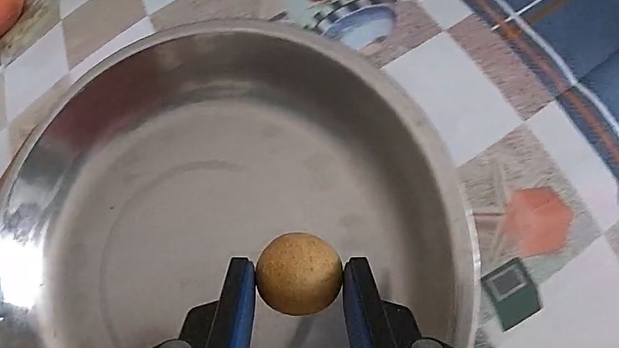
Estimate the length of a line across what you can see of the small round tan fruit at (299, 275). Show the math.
True size ≈ 2.5 cm
Opposite edges: (299, 232), (299, 316)
Size in pixels = 316 − 232 = 84 px
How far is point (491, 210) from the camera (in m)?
0.162
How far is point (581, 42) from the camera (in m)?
0.176
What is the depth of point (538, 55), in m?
0.180
